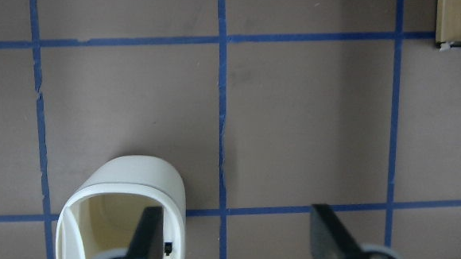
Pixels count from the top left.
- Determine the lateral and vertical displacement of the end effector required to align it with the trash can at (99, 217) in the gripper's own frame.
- The in-plane displacement from the gripper axis to the trash can at (99, 217) amounts to 6.3 inches to the left and 5.7 inches down.
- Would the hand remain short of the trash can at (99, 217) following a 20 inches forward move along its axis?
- no
